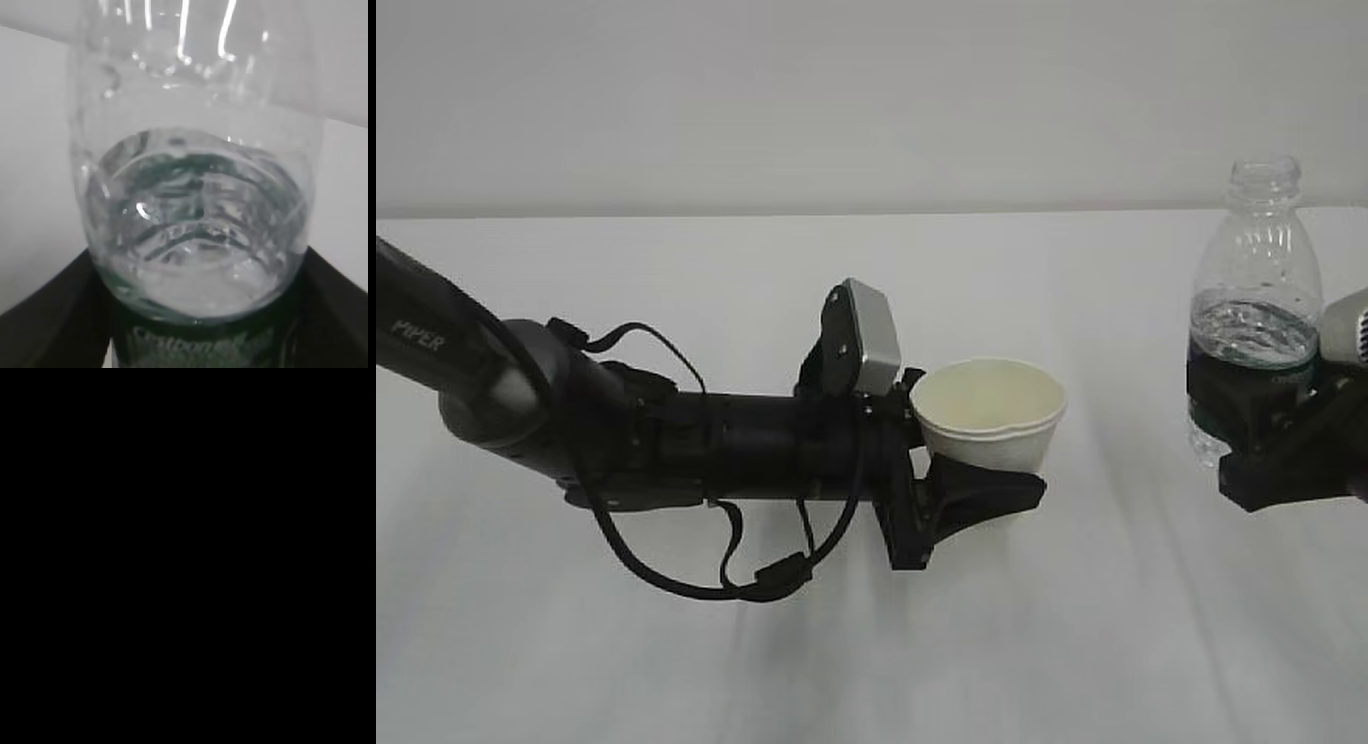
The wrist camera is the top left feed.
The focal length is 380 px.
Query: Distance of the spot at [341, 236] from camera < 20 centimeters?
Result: nope
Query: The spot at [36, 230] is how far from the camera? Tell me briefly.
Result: Around 32.0 centimeters.
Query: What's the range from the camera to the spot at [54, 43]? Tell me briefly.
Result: About 58.6 centimeters from the camera.
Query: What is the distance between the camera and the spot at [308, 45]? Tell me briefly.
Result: The camera is 42.5 centimeters from the spot at [308, 45].
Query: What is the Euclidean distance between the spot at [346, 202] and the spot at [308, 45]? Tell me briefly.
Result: approx 18.5 centimeters
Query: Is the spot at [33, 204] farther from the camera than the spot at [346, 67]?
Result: nope
